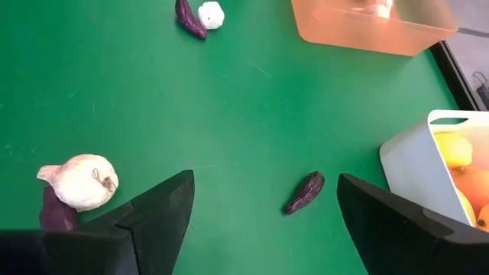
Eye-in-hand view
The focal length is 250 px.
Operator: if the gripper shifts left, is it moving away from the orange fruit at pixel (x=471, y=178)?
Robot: Yep
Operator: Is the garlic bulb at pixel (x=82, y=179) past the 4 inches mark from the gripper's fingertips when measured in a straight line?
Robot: Yep
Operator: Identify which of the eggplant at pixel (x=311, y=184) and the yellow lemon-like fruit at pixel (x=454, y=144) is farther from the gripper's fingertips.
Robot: The yellow lemon-like fruit
